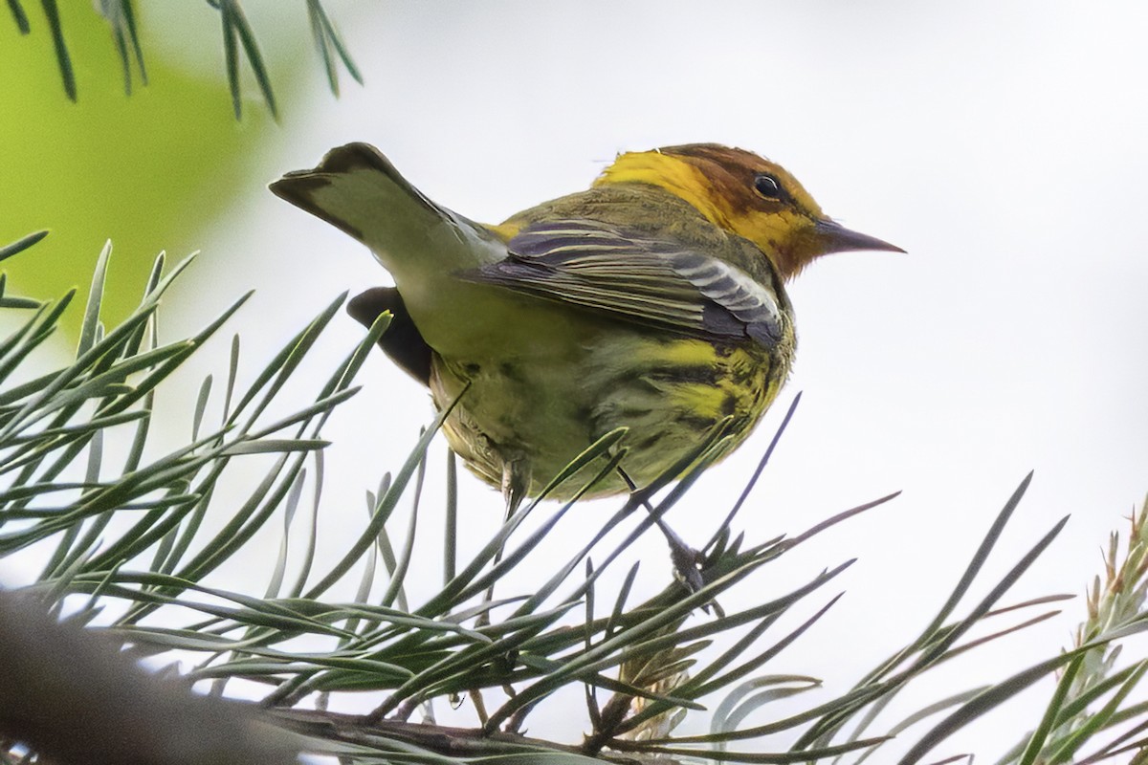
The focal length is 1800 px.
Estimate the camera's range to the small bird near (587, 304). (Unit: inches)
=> Roughly 11.1 in.
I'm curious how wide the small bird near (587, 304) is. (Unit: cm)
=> Probably around 5.4 cm.
